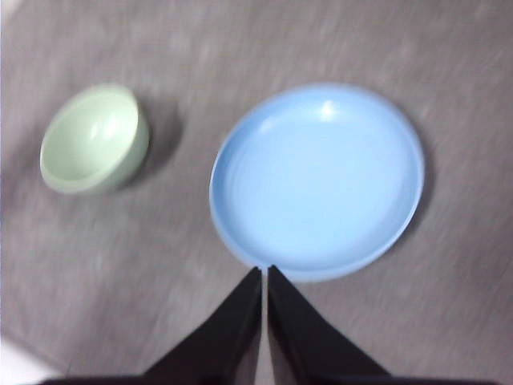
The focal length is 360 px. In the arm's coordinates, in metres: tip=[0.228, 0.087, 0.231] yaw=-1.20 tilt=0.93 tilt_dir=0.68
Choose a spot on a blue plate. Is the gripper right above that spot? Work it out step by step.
Blue plate: at (317, 178)
Going straight down, the gripper lands at: (357, 343)
Gap right in the picture: about -0.020 m
Gap up in the picture: about 0.153 m
Picture right, in the arm's axes = (cos(yaw), sin(yaw)) = (cos(-1.20), sin(-1.20)) = (0.362, -0.932)
Picture up, in the arm's axes = (-sin(yaw), cos(yaw)) = (0.932, 0.362)
Move = gap right * picture right + gap up * picture up = -0.020 * (0.362, -0.932) + 0.153 * (0.932, 0.362) = (0.135, 0.074) m
New position = tip + move = (0.228, 0.087) + (0.135, 0.074) = (0.363, 0.161) m
Distance to move = sqrt(0.135^2 + 0.074^2) = 0.154 m
Lined up (within 0.02 m)? 0.154 >= 0.02, so no
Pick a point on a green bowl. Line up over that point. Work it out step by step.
Green bowl: at (94, 140)
Going straight down, the gripper lands at: (357, 343)
Gap right in the picture: about -0.301 m
Gap up in the picture: about 0.249 m
Picture right, in the arm's axes = (cos(yaw), sin(yaw)) = (cos(-1.20), sin(-1.20)) = (0.362, -0.932)
Picture up, in the arm's axes = (-sin(yaw), cos(yaw)) = (0.932, 0.362)
Move = gap right * picture right + gap up * picture up = -0.301 * (0.362, -0.932) + 0.249 * (0.932, 0.362) = (0.123, 0.371) m
New position = tip + move = (0.228, 0.087) + (0.123, 0.371) = (0.351, 0.458) m
Distance to move = sqrt(0.123^2 + 0.371^2) = 0.391 m
Lined up before the move (within 0.02 m)? 0.391 >= 0.02, so no
